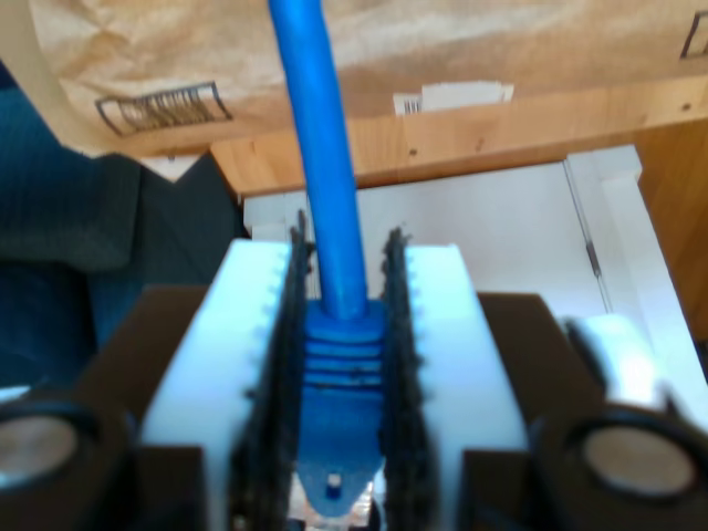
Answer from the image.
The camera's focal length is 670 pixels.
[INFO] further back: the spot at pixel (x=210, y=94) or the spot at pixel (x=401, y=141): the spot at pixel (x=401, y=141)
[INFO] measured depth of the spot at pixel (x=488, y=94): 42.6 centimetres
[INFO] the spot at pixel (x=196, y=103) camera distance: 37.6 centimetres
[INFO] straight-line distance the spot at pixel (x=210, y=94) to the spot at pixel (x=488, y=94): 17.2 centimetres
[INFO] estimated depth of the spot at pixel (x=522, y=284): 183.6 centimetres
